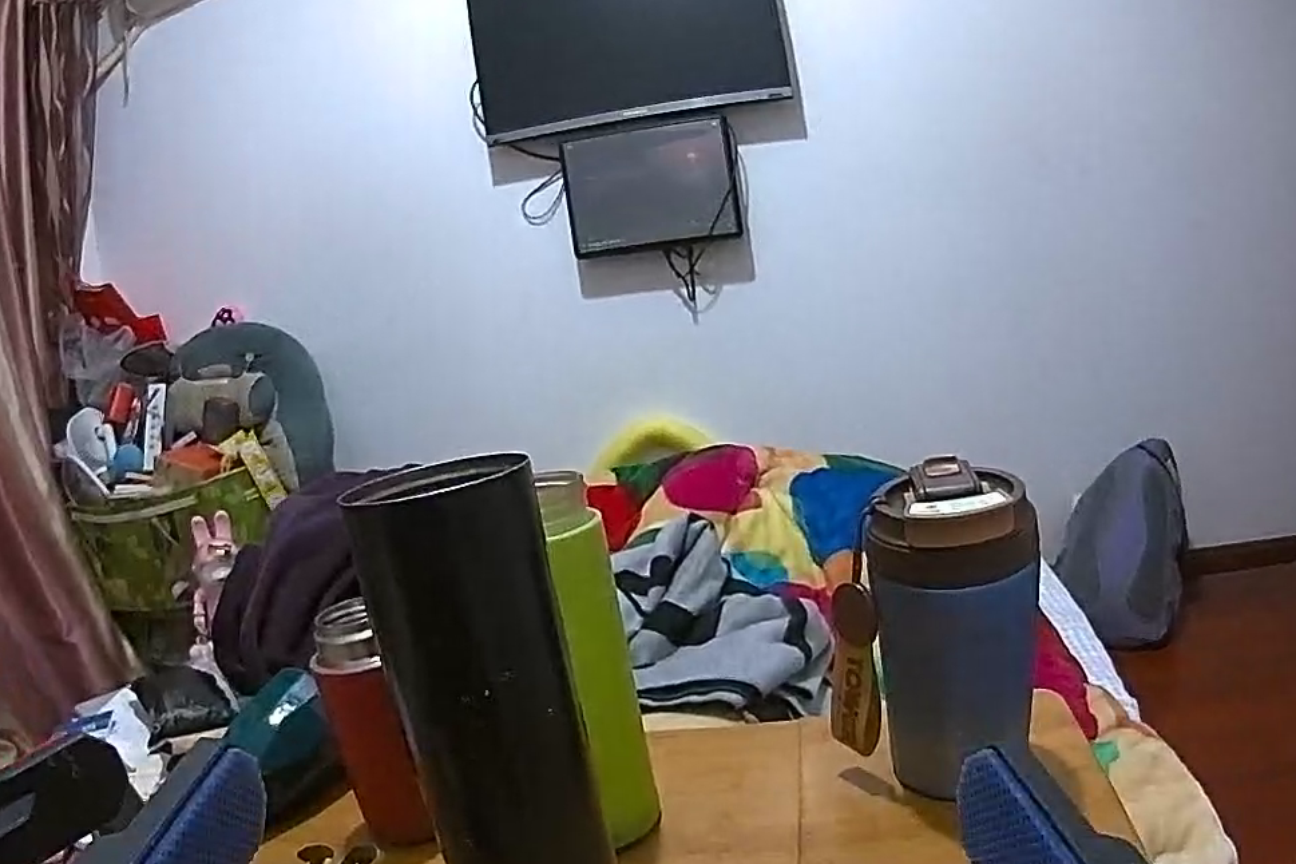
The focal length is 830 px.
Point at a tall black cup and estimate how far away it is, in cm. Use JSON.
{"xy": [448, 539], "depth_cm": 23.6}
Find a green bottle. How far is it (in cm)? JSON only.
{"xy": [597, 648], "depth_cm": 36.5}
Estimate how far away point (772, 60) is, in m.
1.66
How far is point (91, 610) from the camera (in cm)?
184.6
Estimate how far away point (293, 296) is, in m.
2.10
